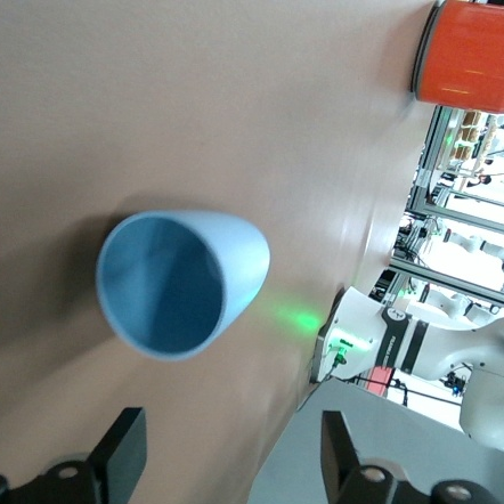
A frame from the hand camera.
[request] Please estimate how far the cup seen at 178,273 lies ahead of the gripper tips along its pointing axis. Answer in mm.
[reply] 101
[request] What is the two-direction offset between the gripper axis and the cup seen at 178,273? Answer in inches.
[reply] 1.5 to the left; 2.2 up
